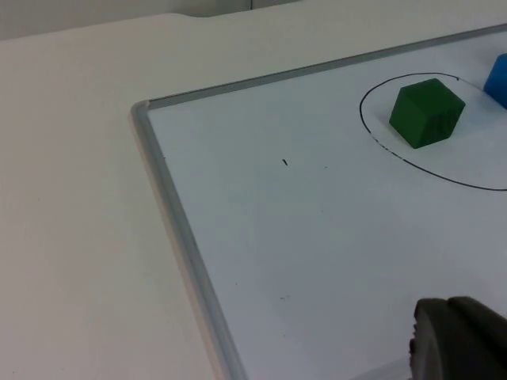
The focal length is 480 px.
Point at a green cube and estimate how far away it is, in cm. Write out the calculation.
Pixel: (426, 112)
Edges: (400, 91), (450, 135)
Span in the image = √((450 − 400)² + (135 − 91)²) = 67 px
Actual span ≈ 7.7 cm
Depth = focal length × actual span / span in the image = 480 × 7.7 / 67 = 55.2 cm
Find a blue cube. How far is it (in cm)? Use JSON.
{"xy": [495, 87], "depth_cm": 59.6}
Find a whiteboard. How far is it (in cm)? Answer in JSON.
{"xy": [319, 225], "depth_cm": 47.1}
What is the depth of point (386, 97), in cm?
60.1
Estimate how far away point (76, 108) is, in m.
0.573
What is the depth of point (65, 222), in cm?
46.6
